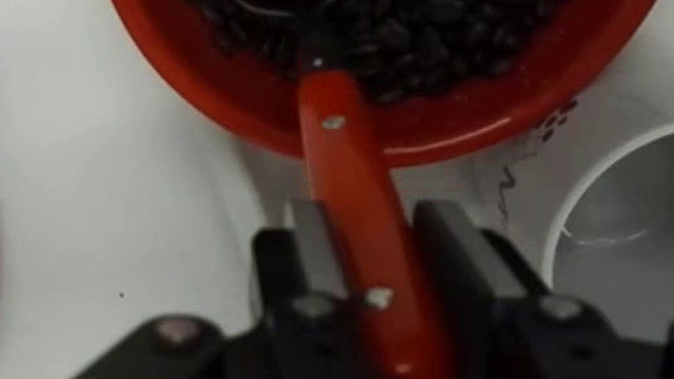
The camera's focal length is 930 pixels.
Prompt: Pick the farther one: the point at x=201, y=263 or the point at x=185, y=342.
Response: Looks like the point at x=201, y=263.

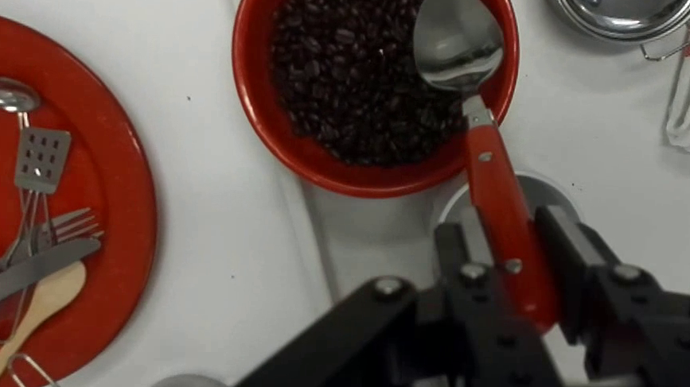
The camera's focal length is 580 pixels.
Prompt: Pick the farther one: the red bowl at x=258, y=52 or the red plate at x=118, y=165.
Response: Looks like the red plate.

